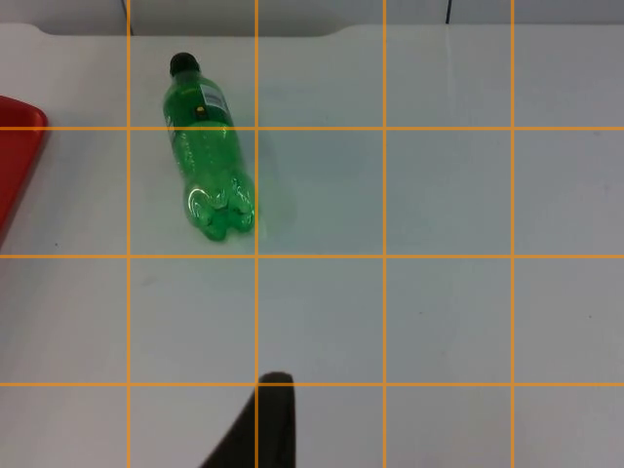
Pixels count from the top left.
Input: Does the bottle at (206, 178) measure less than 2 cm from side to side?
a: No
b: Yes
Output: a: No
